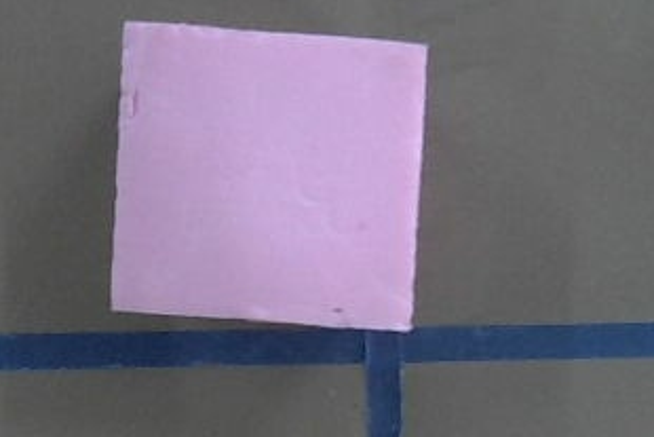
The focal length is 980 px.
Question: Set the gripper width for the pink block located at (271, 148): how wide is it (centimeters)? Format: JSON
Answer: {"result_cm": 5.9}

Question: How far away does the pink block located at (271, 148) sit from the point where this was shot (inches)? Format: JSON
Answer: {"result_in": 7.5}

